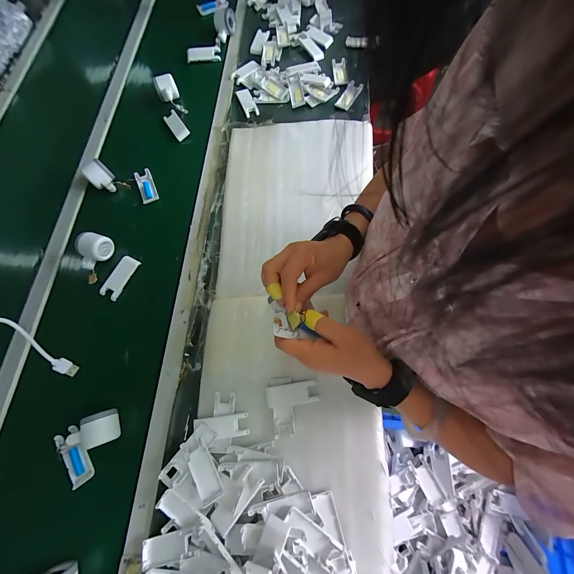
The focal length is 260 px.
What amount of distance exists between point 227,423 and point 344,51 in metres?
1.090

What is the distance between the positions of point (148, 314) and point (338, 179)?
0.583m

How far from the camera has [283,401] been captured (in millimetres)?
503

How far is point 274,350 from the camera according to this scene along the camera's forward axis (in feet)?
1.745

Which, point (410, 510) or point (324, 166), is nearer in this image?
point (410, 510)

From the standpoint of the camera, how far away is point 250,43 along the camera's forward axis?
854 millimetres

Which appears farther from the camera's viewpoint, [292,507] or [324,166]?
[324,166]

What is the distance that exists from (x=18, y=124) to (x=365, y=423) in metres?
1.410

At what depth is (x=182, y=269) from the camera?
61.2cm

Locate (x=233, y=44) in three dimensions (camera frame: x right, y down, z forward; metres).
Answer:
(-0.180, -0.809, 0.868)

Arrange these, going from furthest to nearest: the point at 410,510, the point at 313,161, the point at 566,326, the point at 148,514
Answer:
the point at 313,161
the point at 410,510
the point at 148,514
the point at 566,326

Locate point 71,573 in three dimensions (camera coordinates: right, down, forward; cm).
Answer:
(-35.5, 47.2, 43.0)

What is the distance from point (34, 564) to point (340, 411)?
0.597m

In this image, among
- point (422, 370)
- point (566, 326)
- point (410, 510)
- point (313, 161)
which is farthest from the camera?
point (313, 161)

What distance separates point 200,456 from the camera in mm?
463

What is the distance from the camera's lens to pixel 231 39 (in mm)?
865

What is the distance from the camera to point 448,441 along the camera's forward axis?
28.7 centimetres

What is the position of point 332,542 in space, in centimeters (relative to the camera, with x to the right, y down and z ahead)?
(7.2, 40.3, 41.1)

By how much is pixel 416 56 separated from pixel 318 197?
1.166m

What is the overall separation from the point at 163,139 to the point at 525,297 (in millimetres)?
854

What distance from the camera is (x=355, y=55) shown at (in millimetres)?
808

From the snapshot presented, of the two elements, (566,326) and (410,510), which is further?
(410,510)

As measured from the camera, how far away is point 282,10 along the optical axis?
912 millimetres
